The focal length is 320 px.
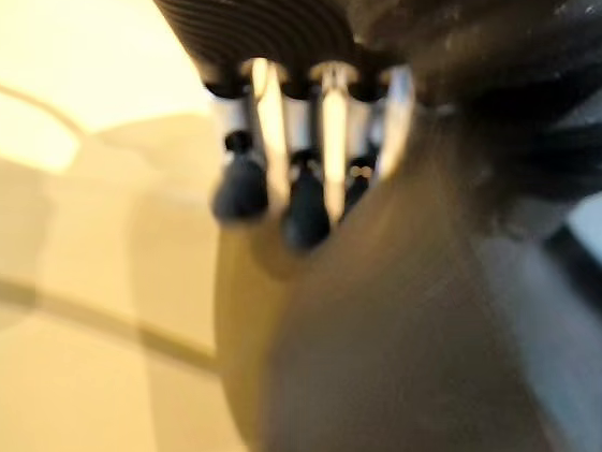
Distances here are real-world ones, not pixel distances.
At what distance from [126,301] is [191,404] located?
0.116ft

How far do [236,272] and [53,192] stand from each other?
94mm

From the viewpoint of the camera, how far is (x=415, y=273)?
6.1 cm

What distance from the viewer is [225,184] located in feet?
0.238

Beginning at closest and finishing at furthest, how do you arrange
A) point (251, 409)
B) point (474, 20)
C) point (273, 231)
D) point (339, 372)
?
point (474, 20) < point (339, 372) < point (273, 231) < point (251, 409)

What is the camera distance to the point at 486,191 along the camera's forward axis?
5.7 centimetres

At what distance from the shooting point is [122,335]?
9.5cm

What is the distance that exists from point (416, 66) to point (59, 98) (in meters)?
0.158

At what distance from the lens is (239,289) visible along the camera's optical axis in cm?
9.6

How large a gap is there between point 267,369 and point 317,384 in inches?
0.78

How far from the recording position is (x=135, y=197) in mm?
133

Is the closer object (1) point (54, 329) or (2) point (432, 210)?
(2) point (432, 210)

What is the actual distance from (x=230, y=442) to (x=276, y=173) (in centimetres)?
7.7

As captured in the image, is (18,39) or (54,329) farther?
(18,39)

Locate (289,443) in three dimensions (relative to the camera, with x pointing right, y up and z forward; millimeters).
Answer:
(-2, -43, 63)

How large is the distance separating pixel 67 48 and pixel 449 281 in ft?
0.604

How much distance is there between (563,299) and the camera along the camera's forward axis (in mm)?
68

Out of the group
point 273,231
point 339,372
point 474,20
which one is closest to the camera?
point 474,20

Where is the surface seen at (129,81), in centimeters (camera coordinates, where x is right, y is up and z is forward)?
(-7.9, 6.7, 15.7)

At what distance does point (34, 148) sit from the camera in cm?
14.1

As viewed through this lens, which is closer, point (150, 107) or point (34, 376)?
point (34, 376)

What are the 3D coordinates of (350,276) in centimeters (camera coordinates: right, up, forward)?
(1.1, -1.1, 6.8)

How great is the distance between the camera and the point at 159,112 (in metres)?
0.158
